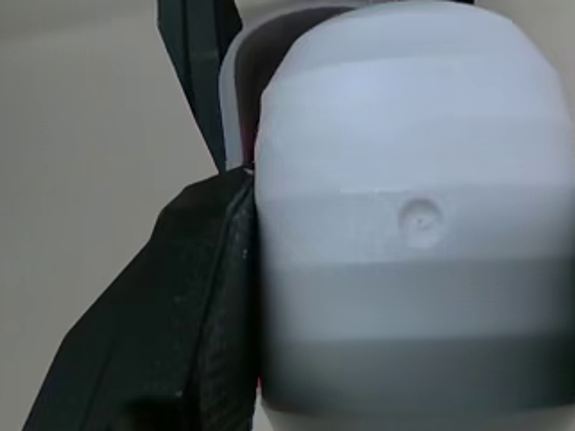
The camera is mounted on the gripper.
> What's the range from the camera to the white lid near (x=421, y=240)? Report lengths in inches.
2.9 inches.
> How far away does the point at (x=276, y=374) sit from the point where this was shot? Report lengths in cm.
8.2 centimetres.
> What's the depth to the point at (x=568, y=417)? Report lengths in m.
0.081 metres.
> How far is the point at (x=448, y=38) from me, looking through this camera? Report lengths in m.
0.083 metres.
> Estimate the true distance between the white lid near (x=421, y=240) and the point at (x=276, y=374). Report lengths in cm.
2.3 centimetres.
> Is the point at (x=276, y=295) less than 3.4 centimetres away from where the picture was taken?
No.
